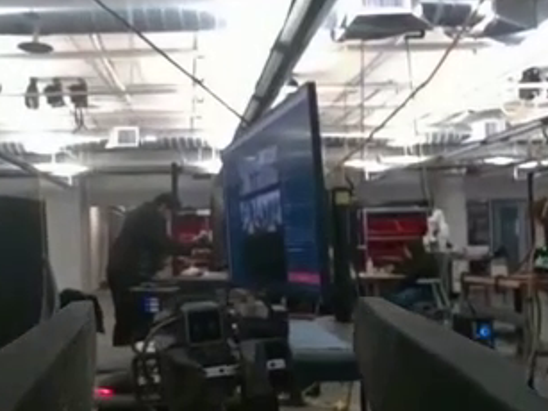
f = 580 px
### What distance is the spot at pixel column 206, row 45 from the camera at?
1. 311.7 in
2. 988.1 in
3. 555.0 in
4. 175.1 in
4

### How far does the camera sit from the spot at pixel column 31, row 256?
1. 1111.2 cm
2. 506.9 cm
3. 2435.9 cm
2

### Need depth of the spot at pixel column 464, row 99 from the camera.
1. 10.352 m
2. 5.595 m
2

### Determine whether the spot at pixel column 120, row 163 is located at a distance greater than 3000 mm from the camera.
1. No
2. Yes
2

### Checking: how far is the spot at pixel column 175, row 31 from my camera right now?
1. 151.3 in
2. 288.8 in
1

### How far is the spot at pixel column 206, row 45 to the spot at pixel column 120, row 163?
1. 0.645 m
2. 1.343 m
2

